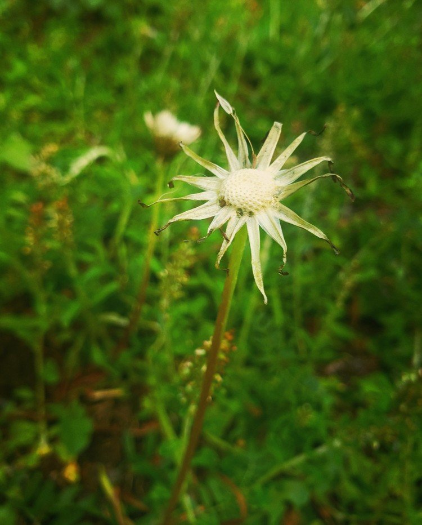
Q1. Work out how far the leaf located at (73, 427) is from the camera's viewpoint.
Options: 7.8 inches | 13.3 inches
A1. 7.8 inches

Q2. Could you tell me the width of the white flower head located at (250, 192)?
Options: 3.3 inches | 1.6 inches | 6.8 inches
A2. 1.6 inches

Q3. How far should the jaws open to grab the flower center disc located at (248, 190) (inches)?
A3. 0.5 inches.

Q4. i need the depth for the flower stem located at (209, 370)
Options: 14.9 inches | 8.9 inches | 5.3 inches
A4. 5.3 inches

Q5. Measure the flower petal located at (255, 253) to the leaf located at (73, 427), straight line.
Options: 3.1 inches | 2.1 inches | 4.6 inches
A5. 4.6 inches

